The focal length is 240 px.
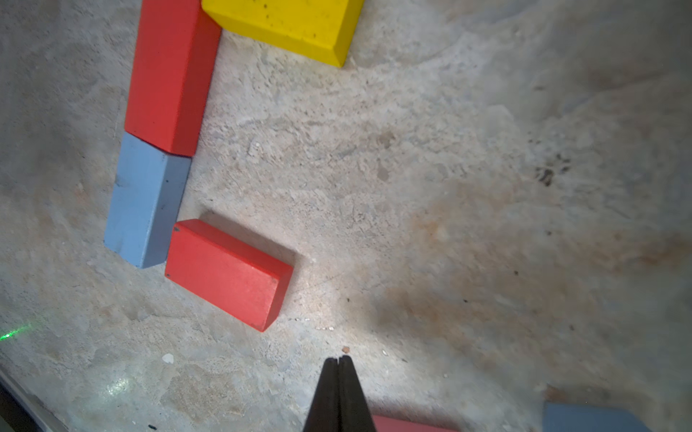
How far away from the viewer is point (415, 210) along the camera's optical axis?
0.341 ft

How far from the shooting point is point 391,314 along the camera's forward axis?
0.114 meters

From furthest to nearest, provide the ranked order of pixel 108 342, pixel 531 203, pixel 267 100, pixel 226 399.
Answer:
1. pixel 108 342
2. pixel 226 399
3. pixel 267 100
4. pixel 531 203

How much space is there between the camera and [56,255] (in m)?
0.171

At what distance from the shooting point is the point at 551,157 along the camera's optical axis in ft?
0.290

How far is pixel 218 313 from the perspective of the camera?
0.141 metres

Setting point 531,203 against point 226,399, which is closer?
point 531,203

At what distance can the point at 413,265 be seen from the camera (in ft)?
0.354

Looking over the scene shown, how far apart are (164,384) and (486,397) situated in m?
0.191

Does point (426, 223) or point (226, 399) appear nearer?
point (426, 223)

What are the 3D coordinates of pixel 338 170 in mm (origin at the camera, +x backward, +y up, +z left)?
(-110, 24, -1)

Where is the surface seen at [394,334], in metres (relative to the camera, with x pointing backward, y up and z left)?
(-0.115, -0.047, -0.028)

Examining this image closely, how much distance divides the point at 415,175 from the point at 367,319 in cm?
6.6

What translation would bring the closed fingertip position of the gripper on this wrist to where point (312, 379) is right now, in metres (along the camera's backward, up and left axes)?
(-0.035, -0.026, 0.013)

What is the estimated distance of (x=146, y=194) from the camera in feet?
0.402

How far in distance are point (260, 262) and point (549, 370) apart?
130mm

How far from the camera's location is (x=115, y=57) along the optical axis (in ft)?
0.437

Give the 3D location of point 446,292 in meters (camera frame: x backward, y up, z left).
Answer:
(-0.106, -0.027, -0.048)

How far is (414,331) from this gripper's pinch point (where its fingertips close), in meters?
0.040

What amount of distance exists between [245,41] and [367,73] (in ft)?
0.197

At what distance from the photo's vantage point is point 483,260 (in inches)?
3.94

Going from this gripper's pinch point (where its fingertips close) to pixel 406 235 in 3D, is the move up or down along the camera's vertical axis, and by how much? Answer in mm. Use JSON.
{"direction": "up", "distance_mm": 47}

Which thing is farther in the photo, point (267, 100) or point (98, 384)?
point (98, 384)

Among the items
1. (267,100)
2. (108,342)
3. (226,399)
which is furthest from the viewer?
(108,342)

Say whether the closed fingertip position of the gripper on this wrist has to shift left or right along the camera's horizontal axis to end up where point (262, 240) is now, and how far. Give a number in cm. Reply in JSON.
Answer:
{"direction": "left", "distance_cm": 3.9}

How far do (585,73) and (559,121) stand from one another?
15 millimetres

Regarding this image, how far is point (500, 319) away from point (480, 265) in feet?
0.076
